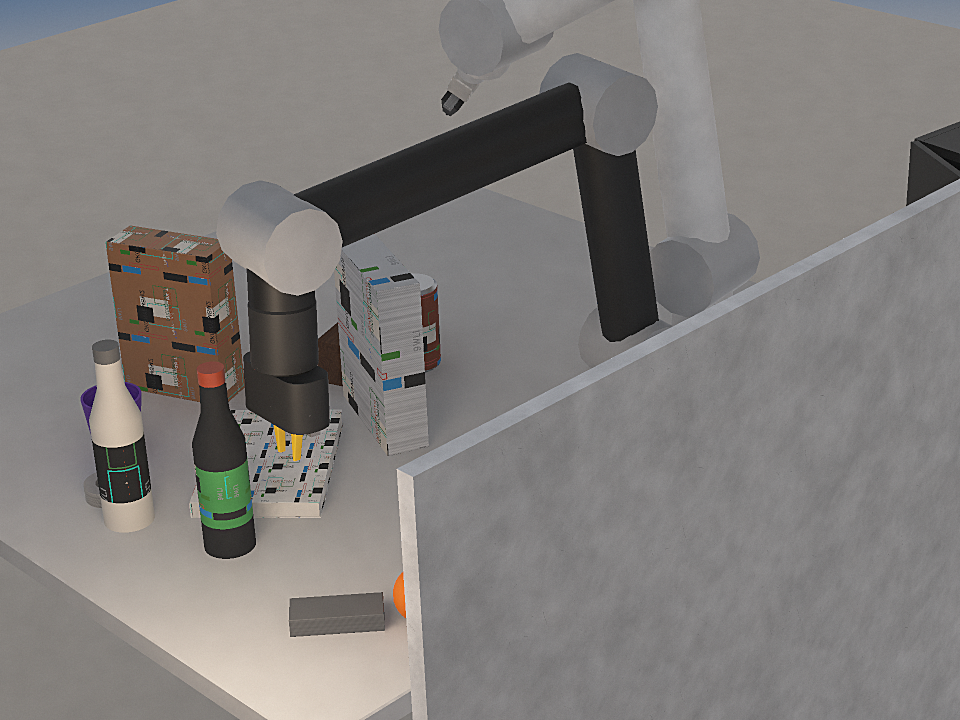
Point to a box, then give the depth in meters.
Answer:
(382, 345), 2.308 meters

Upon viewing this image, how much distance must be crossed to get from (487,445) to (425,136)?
446.2cm

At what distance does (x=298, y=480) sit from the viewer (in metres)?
2.292

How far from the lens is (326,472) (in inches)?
90.79

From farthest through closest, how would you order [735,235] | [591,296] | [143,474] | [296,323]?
[591,296], [735,235], [143,474], [296,323]

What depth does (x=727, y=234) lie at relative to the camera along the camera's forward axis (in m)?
2.425

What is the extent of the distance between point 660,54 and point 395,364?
49.7 centimetres

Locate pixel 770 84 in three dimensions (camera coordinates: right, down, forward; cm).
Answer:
(96.5, -91.5, 633.9)

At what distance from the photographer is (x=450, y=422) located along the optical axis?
8.037 ft

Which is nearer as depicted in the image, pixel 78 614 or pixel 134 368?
pixel 134 368

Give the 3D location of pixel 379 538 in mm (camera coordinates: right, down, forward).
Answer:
(-116, 207, 2210)

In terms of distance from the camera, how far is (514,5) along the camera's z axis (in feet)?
7.832

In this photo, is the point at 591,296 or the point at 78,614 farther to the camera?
the point at 78,614

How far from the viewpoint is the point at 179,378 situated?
99.12 inches

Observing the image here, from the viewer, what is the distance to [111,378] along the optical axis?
7.105ft

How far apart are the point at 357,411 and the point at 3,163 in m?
3.772

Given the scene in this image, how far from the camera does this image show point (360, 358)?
240.5 cm

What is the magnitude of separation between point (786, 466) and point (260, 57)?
5.060m
